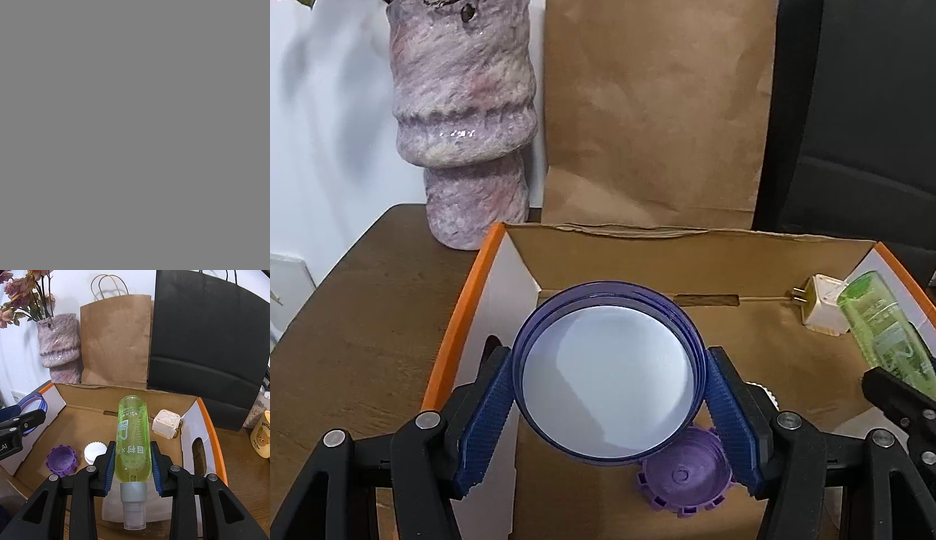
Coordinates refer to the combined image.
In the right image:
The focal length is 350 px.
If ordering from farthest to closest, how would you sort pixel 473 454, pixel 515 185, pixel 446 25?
pixel 515 185 > pixel 446 25 > pixel 473 454

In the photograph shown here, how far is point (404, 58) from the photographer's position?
189mm

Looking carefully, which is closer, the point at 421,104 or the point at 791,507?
the point at 791,507

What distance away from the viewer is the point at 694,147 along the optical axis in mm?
272

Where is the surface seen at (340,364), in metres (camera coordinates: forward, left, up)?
(0.200, 0.200, -0.073)

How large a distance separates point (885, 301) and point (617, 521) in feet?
0.58

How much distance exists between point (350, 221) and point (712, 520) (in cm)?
58.2

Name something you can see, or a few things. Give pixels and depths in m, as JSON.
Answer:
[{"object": "round purple lid", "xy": [606, 381], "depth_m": 0.119}, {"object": "vase", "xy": [465, 114], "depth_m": 0.222}, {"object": "brown table", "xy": [346, 331], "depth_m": 0.224}, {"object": "black bag", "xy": [879, 119], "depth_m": 0.196}, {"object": "brown bag", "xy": [655, 90], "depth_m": 0.254}]

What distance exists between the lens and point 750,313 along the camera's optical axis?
264 mm

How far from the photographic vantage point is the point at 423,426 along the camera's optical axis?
0.07 m

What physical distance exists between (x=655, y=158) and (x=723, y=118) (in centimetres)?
6.9

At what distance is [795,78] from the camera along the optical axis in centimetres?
21.5

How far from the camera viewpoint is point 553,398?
0.379ft

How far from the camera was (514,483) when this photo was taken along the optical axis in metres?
0.15

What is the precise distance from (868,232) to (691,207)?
0.18 m

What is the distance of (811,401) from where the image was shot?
19.8 centimetres

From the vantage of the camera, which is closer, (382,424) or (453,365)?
(453,365)

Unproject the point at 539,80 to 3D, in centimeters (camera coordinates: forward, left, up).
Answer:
(28.9, 6.1, 17.9)
